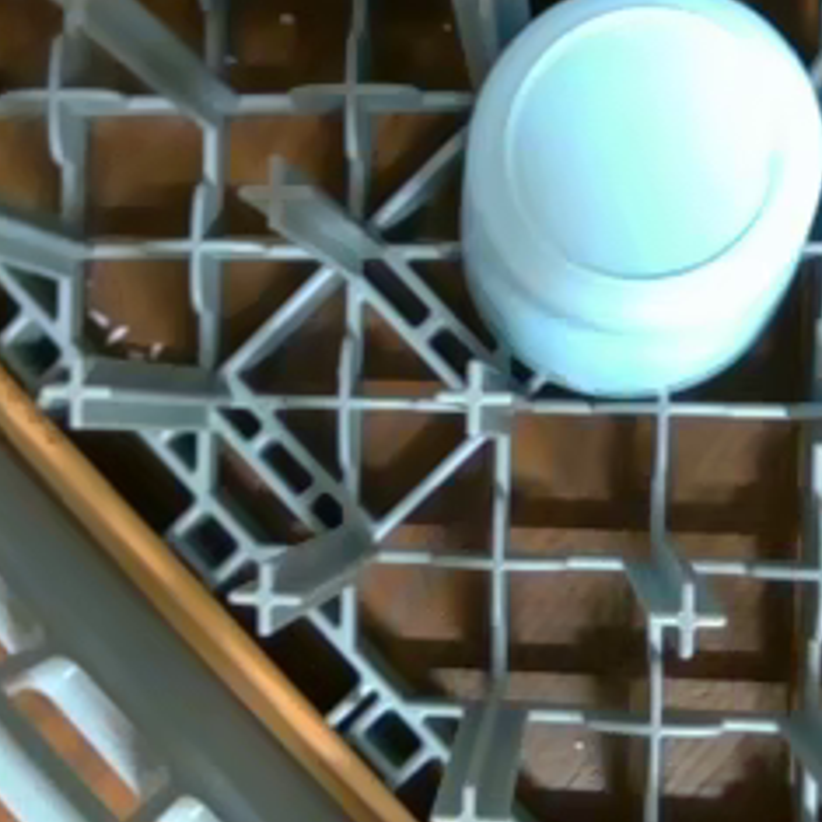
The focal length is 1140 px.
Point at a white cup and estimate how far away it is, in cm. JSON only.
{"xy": [645, 169], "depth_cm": 18.0}
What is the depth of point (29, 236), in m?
0.259
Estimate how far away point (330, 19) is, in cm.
28.8
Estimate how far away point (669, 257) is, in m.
0.180
